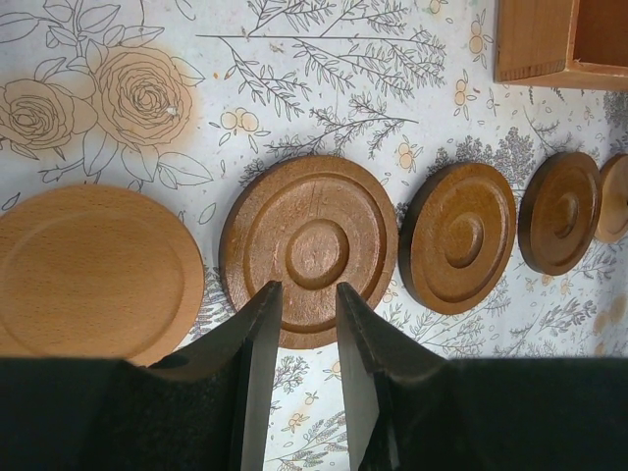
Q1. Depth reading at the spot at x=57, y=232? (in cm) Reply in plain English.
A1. Its depth is about 15.1cm.

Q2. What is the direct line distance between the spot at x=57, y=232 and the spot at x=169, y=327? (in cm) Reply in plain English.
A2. I get 6.3cm.

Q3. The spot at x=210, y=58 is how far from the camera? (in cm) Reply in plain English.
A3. Around 17.3cm.

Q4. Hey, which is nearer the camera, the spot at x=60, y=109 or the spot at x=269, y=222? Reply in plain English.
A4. I'd say the spot at x=60, y=109.

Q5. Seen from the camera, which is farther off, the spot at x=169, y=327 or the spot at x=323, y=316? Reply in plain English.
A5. The spot at x=323, y=316 is farther.

